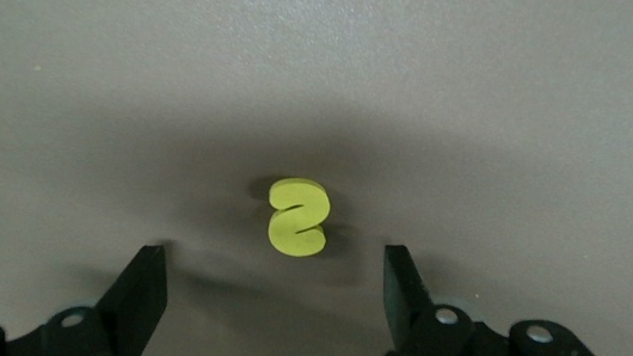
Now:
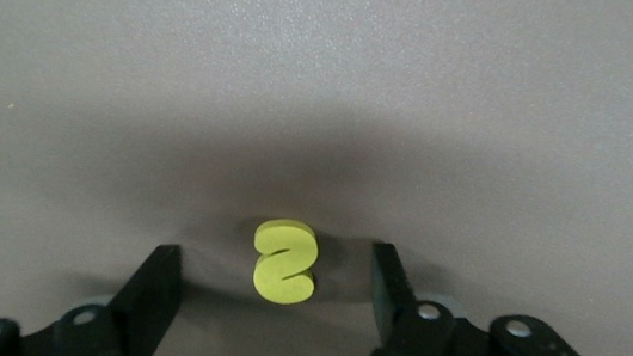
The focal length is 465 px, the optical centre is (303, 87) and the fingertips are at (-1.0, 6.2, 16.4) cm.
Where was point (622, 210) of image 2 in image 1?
[619, 200]
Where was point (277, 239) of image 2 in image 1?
[291, 195]
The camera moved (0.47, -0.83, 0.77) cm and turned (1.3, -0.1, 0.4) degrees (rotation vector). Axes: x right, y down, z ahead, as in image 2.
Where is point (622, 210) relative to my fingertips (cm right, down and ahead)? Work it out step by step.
Match in image 1: (619, 200)
Lens distortion: small
With the camera's turn undone = (619, 200) rotated by (-1.3, 0.1, -0.4) degrees = (623, 209)
Disparity in x = 623 - 622 = 1 px, too small to triangulate
Depth by eye: about 15.2 cm
Right of the camera: about 10.6 cm
Down from the camera: about 4.1 cm
From the fingertips = (right, down, depth) - fingertips = (10.6, 4.1, 15.2) - (-1.0, 6.2, 16.4) = (11.6, -2.1, -1.2) cm
Would the fingertips close on that exact spot? no
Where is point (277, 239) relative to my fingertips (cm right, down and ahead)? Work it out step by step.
Match in image 1: (291, 195)
Lens distortion: small
With the camera's turn undone = (291, 195) rotated by (-1.3, 0.1, -0.4) degrees = (293, 206)
Disparity in y = 206 - 239 = -33 px
Pixels from centre = 206 - 87 = 119 px
Depth = (focal length * move down - pixels from centre * move ahead) / disparity = (465 * (-0.83) - 119 * 0.77) / (-33) = (-385.95 - 91.63) / (-33) = -477.58 / (-33) = 14.5 cm
Right of the camera = (x - centre x) * depth / focal length = (277 - 303) * 14.5 / 465 = -0.8 cm
Down from the camera = (y - centre y) * depth / focal length = (239 - 87) * 14.5 / 465 = 4.7 cm
From the fingertips = (right, down, depth) - fingertips = (-0.8, 4.7, 14.5) - (-1.0, 6.2, 16.4) = (0.2, -1.5, -1.9) cm
Would the fingertips close on that exact spot? maybe
